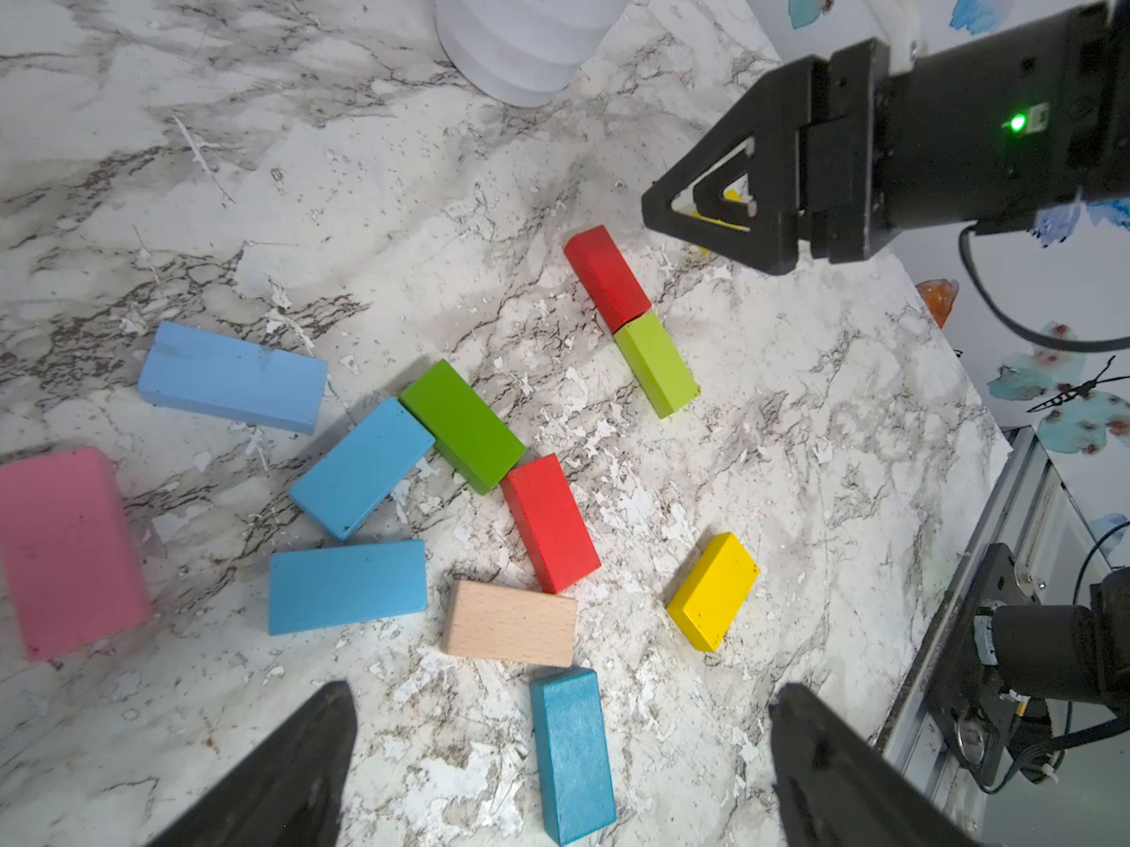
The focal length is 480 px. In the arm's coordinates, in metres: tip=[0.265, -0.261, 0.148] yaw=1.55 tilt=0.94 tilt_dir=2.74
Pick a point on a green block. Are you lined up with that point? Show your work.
Green block: pixel (476, 442)
Going straight down, the gripper lands at: (421, 664)
Offset right in the picture ≈ 0.013 m
Offset up in the picture ≈ 0.091 m
Picture right, in the arm's axes = (cos(yaw), sin(yaw)) = (cos(1.55), sin(1.55)) = (0.021, 1.000)
Picture up, in the arm's axes = (-sin(yaw), cos(yaw)) = (-1.000, 0.021)
Move = offset right × picture right + offset up × picture up = 0.013 × (0.021, 1.000) + 0.091 × (-1.000, 0.021) = (-0.091, 0.015) m
Goal = tip + move = (0.265, -0.261) + (-0.091, 0.015) = (0.174, -0.246) m
Length of the move = √((-0.091)² + 0.015²) = 0.092 m
Lined up (within 0.02 m)? 0.092 ≥ 0.02, so no
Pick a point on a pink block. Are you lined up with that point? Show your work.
Pink block: pixel (56, 513)
Going straight down, the gripper lands at: (421, 664)
Offset right in the picture ≈ -0.127 m
Offset up in the picture ≈ 0.047 m
Picture right, in the arm's axes = (cos(yaw), sin(yaw)) = (cos(1.55), sin(1.55)) = (0.021, 1.000)
Picture up, in the arm's axes = (-sin(yaw), cos(yaw)) = (-1.000, 0.021)
Move = offset right × picture right + offset up × picture up = -0.127 × (0.021, 1.000) + 0.047 × (-1.000, 0.021) = (-0.050, -0.126) m
Goal = tip + move = (0.265, -0.261) + (-0.050, -0.126) = (0.215, -0.387) m
Length of the move = √((-0.050)² + (-0.126)²) = 0.136 m
Lined up (within 0.02 m)? 0.136 ≥ 0.02, so no
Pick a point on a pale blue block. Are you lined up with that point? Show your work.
Pale blue block: pixel (212, 375)
Going straight down, the gripper lands at: (421, 664)
Offset right in the picture ≈ -0.095 m
Offset up in the picture ≈ 0.101 m
Picture right, in the arm's axes = (cos(yaw), sin(yaw)) = (cos(1.55), sin(1.55)) = (0.021, 1.000)
Picture up, in the arm's axes = (-sin(yaw), cos(yaw)) = (-1.000, 0.021)
Move = offset right × picture right + offset up × picture up = -0.095 × (0.021, 1.000) + 0.101 × (-1.000, 0.021) = (-0.103, -0.093) m
Goal = tip + move = (0.265, -0.261) + (-0.103, -0.093) = (0.162, -0.354) m
Length of the move = √((-0.103)² + (-0.093)²) = 0.139 m
Lined up (within 0.02 m)? 0.139 ≥ 0.02, so no
